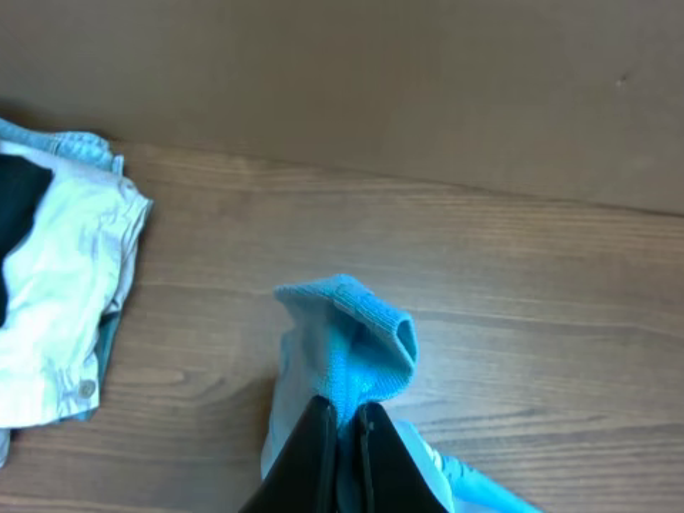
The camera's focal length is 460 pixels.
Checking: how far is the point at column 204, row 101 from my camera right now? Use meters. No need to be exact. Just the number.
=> 0.45
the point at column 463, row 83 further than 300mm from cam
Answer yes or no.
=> Yes.
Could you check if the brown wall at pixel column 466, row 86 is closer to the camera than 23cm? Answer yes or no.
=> No.
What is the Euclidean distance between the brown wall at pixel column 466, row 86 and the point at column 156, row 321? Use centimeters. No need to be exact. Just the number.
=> 38
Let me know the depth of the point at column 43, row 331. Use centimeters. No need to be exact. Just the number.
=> 39
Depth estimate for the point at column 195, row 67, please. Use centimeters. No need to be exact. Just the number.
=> 41
